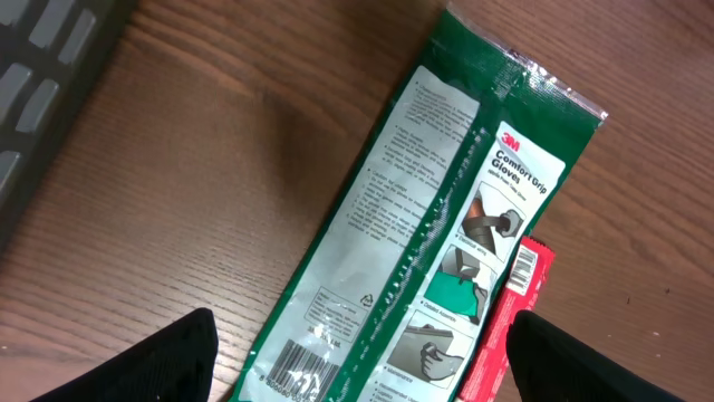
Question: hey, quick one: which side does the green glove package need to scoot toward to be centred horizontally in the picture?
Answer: Left.

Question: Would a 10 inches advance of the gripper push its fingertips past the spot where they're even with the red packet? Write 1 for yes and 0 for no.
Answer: 1

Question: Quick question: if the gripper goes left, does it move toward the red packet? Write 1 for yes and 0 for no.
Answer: 0

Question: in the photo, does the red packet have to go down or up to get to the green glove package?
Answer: Up.

